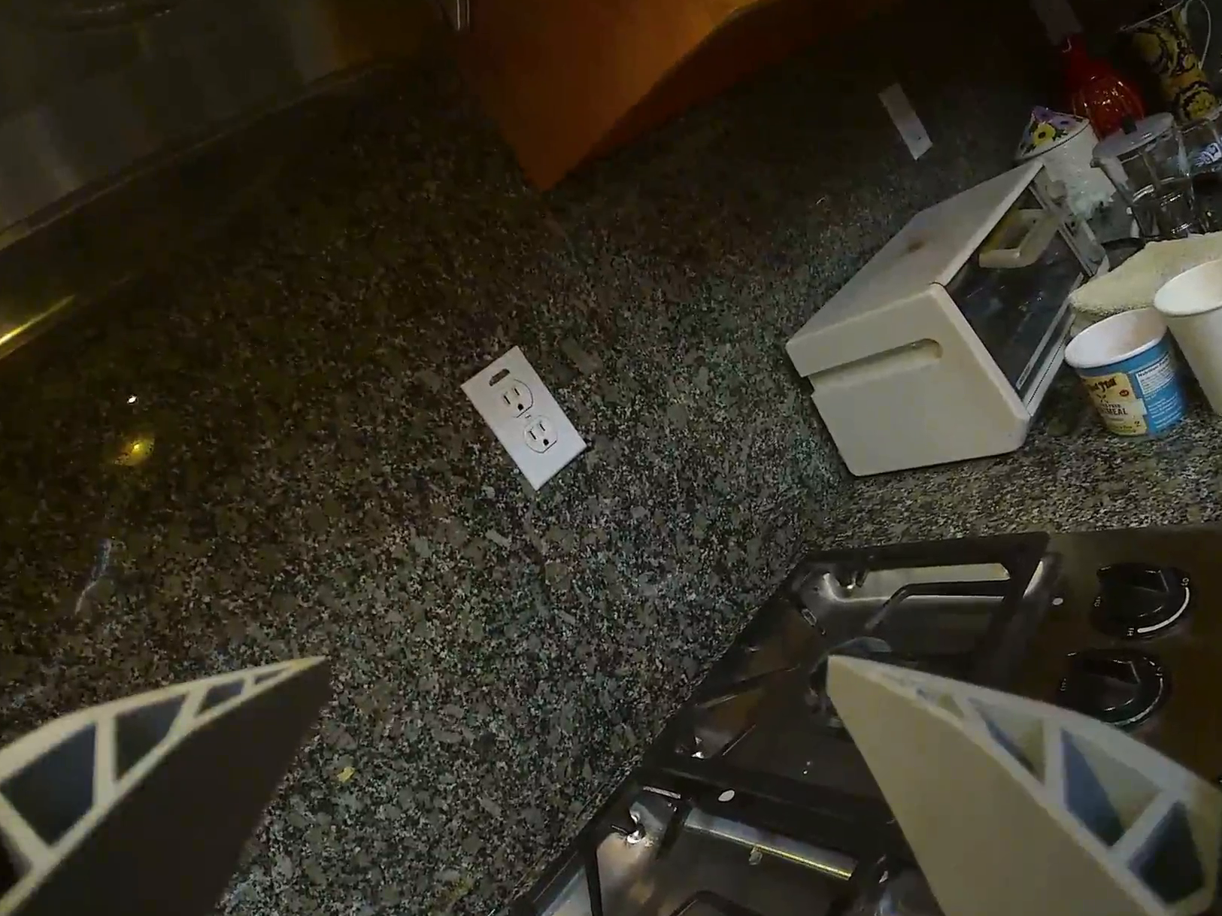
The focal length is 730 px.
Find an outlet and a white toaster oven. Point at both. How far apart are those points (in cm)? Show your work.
Outlet: pixel (512, 398), depth ≈ 64.7 cm
White toaster oven: pixel (926, 362), depth ≈ 69.0 cm
Difference in the image plane ≈ 39.8 cm
Depth difference = 69.0 - 64.7 = 4.3 cm
Distance = √(difference in the image plane² + depth difference²) = √(39.8² + 4.3²) = 40.0 cm
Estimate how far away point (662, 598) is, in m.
0.70
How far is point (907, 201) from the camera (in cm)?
99.7
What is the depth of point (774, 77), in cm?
88.5
